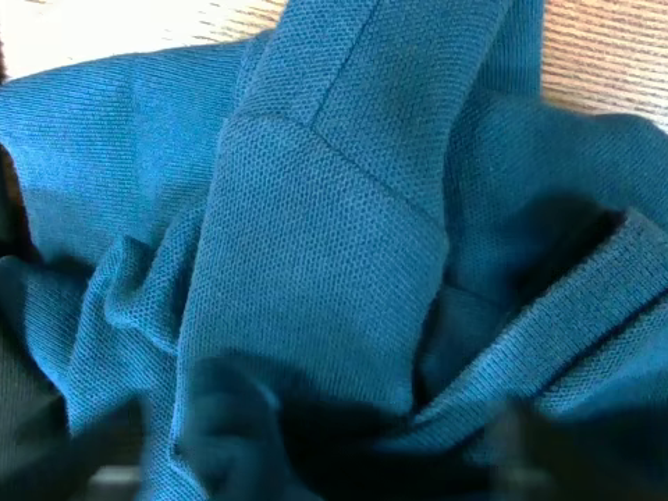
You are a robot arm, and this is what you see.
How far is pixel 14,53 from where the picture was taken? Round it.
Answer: 13 cm
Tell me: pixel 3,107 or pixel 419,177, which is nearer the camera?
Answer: pixel 419,177
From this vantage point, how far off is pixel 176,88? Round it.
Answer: 12 cm
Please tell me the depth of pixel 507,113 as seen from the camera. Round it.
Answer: 11 cm
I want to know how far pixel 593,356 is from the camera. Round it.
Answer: 9 cm
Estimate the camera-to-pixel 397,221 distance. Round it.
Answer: 9 cm
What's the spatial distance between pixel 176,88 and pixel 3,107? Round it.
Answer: 5 cm
